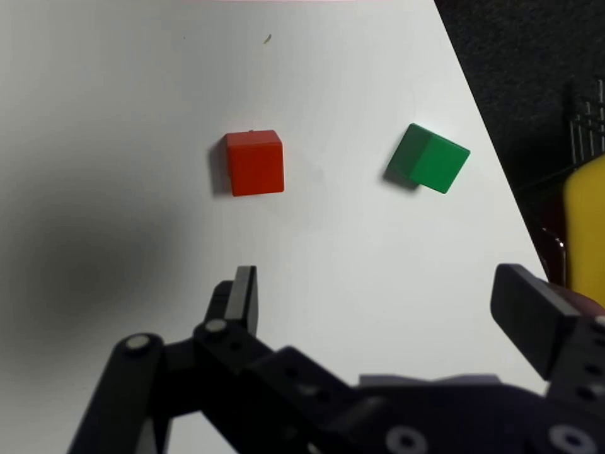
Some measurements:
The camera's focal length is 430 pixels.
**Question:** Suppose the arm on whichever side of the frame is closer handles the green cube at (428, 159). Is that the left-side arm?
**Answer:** No

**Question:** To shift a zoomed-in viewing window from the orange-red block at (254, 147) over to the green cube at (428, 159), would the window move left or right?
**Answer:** Right

